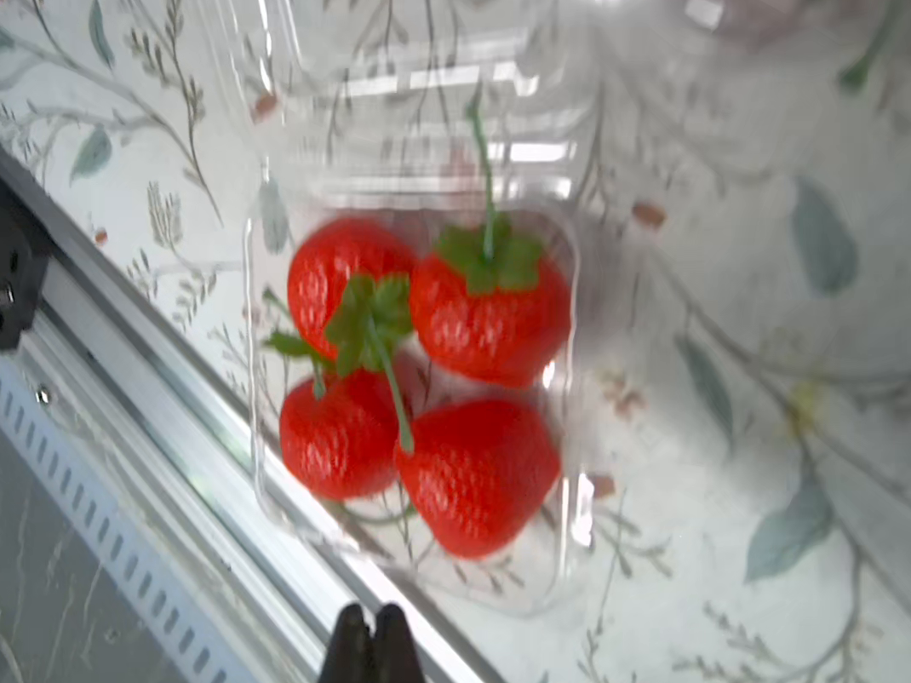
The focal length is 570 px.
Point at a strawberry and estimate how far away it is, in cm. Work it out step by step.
Position in the image: (481, 471)
Opposite edges: (414, 505), (551, 437)
Apparent span = √((551 − 414)² + (505 − 437)²) = 153 px
True span ≈ 4.0 cm
Depth = focal length × true span / apparent span = 570 × 4.0 / 153 = 14.9 cm
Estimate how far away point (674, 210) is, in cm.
14.1
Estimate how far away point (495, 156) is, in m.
0.161
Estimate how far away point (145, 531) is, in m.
0.264
